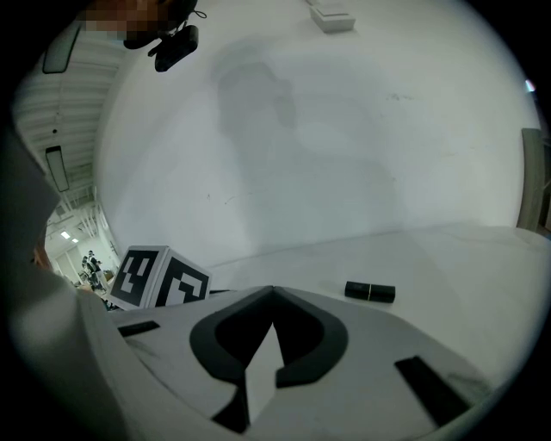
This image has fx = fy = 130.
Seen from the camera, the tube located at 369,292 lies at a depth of 5.6 inches.
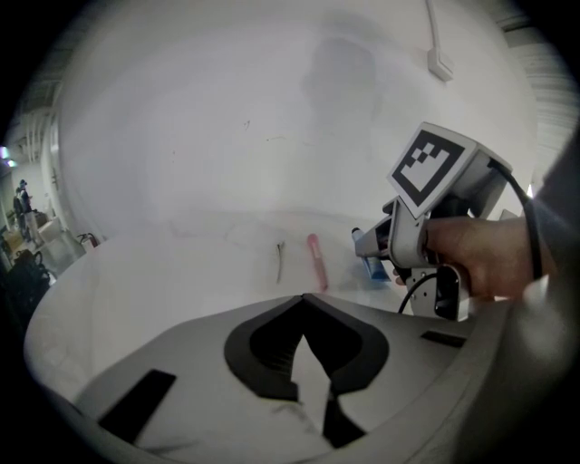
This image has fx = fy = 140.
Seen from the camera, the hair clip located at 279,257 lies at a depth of 7.8 inches.
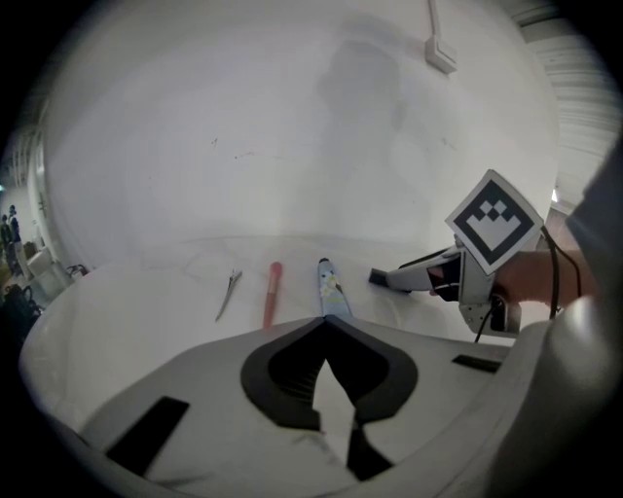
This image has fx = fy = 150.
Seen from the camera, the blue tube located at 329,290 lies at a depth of 7.2 inches.
